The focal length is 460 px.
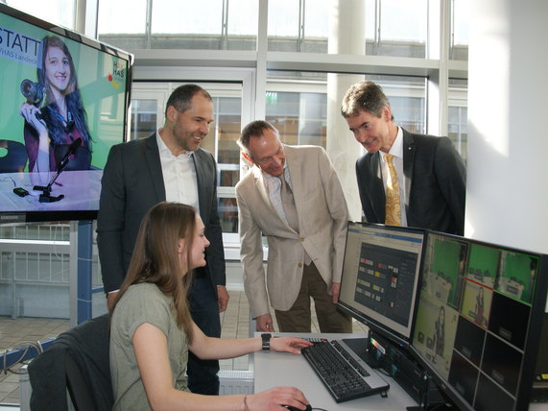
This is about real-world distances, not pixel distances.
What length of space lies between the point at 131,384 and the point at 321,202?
1197 mm

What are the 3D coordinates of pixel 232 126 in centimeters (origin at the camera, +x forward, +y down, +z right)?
(310, -54, -28)

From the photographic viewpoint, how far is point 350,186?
3136mm

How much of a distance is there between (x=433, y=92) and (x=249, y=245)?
6.03 ft

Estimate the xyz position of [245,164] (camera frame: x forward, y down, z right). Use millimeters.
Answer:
(2996, -267, -189)

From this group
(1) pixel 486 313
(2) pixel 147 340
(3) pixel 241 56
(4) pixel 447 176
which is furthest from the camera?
(3) pixel 241 56

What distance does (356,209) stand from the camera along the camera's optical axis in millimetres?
3182

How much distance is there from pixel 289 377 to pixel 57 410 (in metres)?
0.63

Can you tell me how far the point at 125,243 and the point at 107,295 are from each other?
23 cm

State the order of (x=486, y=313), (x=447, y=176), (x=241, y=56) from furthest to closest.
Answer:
1. (x=241, y=56)
2. (x=447, y=176)
3. (x=486, y=313)

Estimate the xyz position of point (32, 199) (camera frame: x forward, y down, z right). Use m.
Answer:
(2.00, -0.03, -1.07)

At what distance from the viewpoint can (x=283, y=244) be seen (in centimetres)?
213

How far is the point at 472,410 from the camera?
3.00 ft

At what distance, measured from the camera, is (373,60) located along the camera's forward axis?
3002mm

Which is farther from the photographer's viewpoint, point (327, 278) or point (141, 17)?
point (141, 17)

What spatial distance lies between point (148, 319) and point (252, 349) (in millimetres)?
495

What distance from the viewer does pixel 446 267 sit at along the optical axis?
1.12m

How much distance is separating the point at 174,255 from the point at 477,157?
1.25 meters

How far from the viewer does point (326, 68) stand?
10.1 ft

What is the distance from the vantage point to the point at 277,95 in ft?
10.1

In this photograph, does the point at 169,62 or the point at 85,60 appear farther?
the point at 169,62

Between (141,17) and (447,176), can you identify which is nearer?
(447,176)

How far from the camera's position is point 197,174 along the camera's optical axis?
214 centimetres
